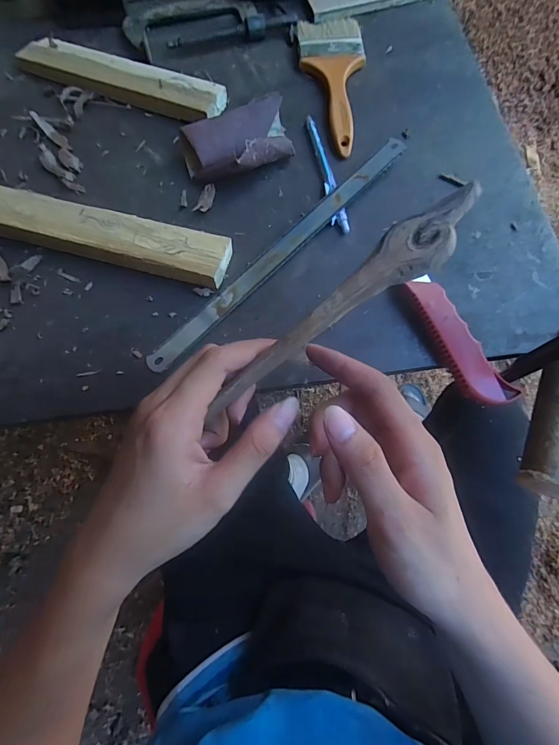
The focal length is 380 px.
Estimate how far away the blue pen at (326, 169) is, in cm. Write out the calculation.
Edges: (313, 119), (343, 234)
Physical size across the view ~ 11.4 cm
Size in pixels = sqrt((343 - 313)**2 + (234 - 119)**2) = 119 px
Distance = focal length * physical size / size in pixels = 380 * 11.4 / 119 = 36.4 cm
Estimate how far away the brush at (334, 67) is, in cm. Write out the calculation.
Edges: (328, 20), (342, 158)
Physical size across the view ~ 14.6 cm
Size in pixels = sqrt((342 - 328)**2 + (158 - 20)**2) = 139 px
Distance = focal length * physical size / size in pixels = 380 * 14.6 / 139 = 39.9 cm
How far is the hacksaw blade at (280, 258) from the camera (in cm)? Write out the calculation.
Edges: (149, 369), (404, 142)
Physical size across the view ~ 30.1 cm
Size in pixels = sqrt((404 - 149)**2 + (369 - 142)**2) = 341 px
Distance = focal length * physical size / size in pixels = 380 * 30.1 / 341 = 33.5 cm
